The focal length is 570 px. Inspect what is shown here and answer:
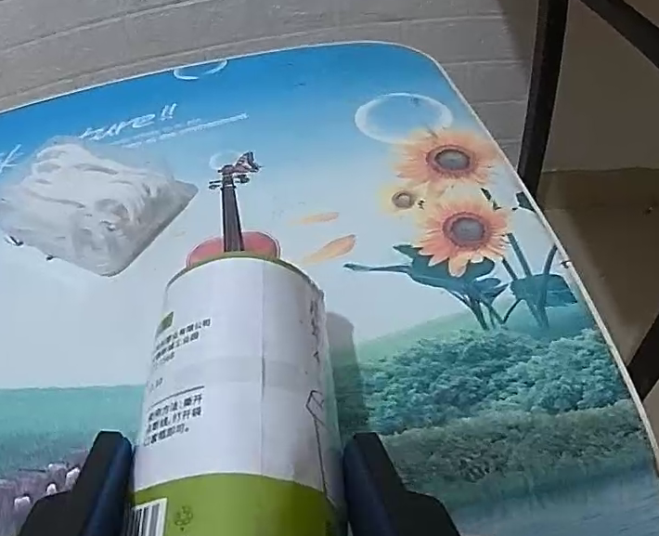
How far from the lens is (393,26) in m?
0.759

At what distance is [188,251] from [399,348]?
0.306 feet

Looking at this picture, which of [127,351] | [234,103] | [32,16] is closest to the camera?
[127,351]

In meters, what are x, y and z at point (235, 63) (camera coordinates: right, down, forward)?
(-0.057, -0.131, 0.344)

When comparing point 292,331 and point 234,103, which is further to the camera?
point 234,103

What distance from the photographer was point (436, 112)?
28.3 centimetres

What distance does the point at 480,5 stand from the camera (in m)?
0.744

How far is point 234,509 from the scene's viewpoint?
8.9 centimetres

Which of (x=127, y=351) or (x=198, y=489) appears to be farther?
(x=127, y=351)

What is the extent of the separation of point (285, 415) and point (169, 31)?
29.14 inches

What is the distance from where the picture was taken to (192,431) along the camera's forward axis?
101 millimetres

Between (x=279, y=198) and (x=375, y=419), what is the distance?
113 mm

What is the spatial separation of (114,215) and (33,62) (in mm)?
667

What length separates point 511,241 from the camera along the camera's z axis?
21.4cm

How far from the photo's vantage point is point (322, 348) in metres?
0.133

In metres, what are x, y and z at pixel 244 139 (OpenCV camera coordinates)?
(-0.041, -0.064, 0.277)

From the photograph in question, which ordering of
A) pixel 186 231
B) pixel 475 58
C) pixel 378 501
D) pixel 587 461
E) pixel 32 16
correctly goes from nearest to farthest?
pixel 378 501 < pixel 587 461 < pixel 186 231 < pixel 32 16 < pixel 475 58

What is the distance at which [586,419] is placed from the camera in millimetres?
158

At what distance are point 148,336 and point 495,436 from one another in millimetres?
120

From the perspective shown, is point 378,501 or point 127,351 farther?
point 127,351

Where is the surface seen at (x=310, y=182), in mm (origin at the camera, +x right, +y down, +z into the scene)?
(-8, -37, 248)

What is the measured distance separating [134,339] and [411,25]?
70.8 cm

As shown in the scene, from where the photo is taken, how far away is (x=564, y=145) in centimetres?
93.9
